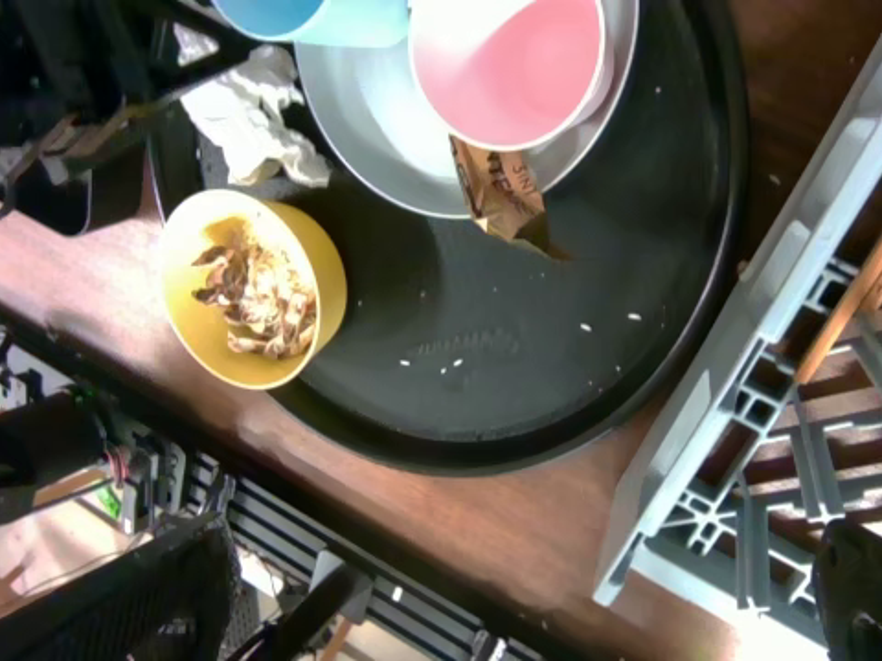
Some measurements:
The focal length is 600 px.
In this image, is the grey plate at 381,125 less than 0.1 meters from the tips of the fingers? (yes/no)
no
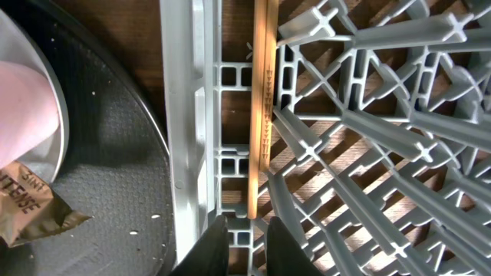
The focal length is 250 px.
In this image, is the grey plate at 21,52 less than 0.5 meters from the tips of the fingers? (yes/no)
yes
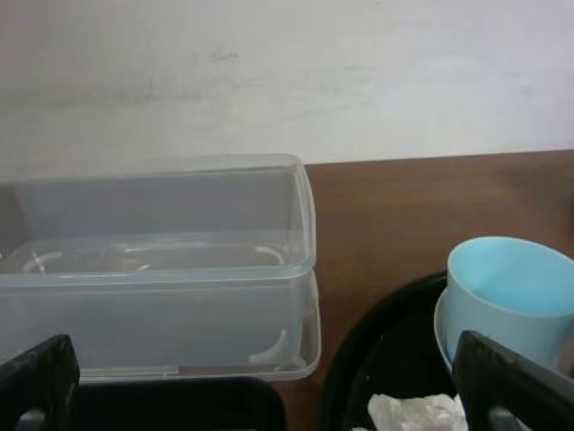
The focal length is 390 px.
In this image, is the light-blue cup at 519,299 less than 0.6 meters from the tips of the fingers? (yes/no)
yes
